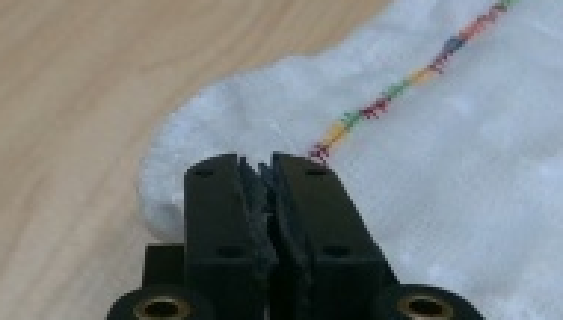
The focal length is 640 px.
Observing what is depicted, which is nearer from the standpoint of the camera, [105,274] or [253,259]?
[253,259]

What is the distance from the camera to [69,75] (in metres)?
0.186

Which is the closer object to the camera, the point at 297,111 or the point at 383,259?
the point at 383,259

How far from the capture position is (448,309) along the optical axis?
0.076m

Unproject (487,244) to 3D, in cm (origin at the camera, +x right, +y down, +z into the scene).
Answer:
(4.6, 1.9, 15.0)

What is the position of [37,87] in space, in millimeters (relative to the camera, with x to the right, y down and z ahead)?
(-71, -21, 183)

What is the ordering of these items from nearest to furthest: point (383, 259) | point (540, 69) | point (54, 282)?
point (383, 259) < point (54, 282) < point (540, 69)

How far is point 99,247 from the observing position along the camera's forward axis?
0.154m

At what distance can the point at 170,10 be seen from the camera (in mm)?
204

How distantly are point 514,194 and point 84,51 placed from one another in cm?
12.6

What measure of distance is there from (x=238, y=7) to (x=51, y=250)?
9.8 centimetres

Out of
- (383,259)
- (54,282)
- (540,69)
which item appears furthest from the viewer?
(540,69)

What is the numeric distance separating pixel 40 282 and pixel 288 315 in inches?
3.28

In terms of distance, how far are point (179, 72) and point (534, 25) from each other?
10.6 cm

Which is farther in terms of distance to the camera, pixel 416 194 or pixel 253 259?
pixel 416 194

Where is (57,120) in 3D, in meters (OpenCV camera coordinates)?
(-0.063, -0.011, 0.177)

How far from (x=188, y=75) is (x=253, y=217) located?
0.097m

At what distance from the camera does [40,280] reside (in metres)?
0.148

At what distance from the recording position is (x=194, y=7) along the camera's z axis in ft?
0.676

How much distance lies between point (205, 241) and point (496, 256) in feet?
0.286

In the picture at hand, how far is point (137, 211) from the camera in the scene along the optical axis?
0.529ft

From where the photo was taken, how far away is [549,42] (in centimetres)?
19.6

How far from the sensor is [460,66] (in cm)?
19.0
